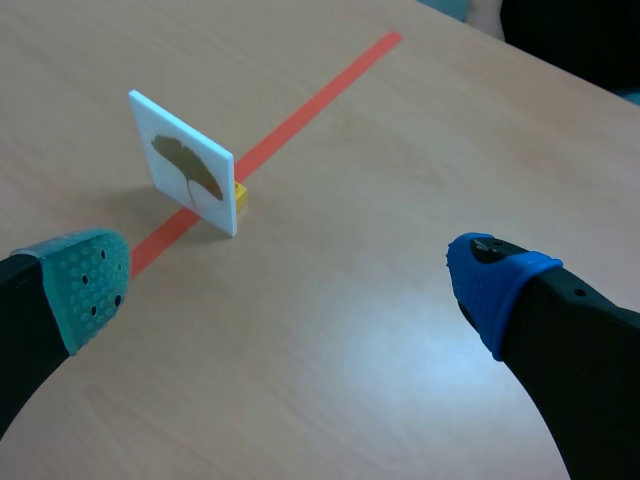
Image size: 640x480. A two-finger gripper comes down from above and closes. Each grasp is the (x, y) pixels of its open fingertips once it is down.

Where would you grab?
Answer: [[124, 149], [218, 141]]

